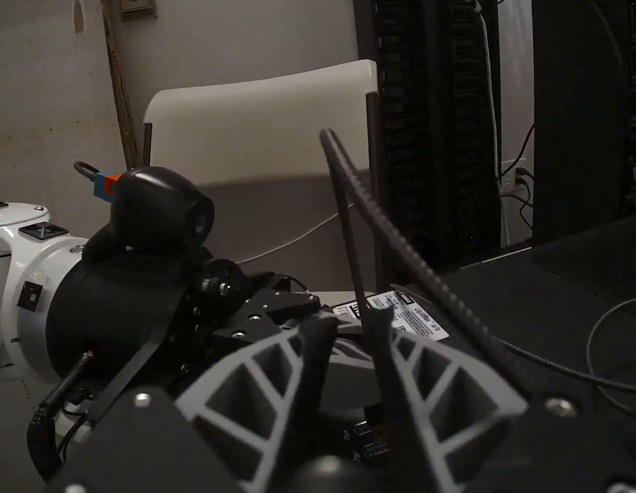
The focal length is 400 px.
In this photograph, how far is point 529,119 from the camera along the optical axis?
1.155 m

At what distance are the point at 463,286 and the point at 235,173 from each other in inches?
23.07

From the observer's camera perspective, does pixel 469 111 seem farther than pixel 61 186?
Yes

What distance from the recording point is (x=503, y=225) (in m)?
1.232

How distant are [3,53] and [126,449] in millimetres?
1010

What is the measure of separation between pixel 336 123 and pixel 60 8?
63.9cm

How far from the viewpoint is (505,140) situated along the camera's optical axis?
3.789 feet

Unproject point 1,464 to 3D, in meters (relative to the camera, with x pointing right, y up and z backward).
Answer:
(-0.765, -0.531, -0.845)

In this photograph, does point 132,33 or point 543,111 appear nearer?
point 543,111

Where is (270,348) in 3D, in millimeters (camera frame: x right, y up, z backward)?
(-12, -25, -100)

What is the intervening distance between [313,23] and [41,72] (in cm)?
63.4

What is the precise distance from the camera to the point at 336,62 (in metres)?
1.000

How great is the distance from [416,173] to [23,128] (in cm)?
91.8

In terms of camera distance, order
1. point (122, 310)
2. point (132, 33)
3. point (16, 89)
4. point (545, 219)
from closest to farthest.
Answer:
point (122, 310) → point (545, 219) → point (16, 89) → point (132, 33)

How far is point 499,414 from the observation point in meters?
0.074

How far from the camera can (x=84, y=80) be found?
0.780 meters

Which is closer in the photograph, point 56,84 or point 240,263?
point 56,84

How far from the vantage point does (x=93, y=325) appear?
0.563 feet

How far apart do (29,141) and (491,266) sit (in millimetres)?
906

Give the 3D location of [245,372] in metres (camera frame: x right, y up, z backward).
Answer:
(-0.017, -0.029, -0.093)

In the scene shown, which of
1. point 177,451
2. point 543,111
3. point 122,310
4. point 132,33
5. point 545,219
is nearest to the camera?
point 177,451

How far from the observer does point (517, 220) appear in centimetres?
126.2

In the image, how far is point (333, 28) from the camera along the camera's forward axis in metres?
0.973
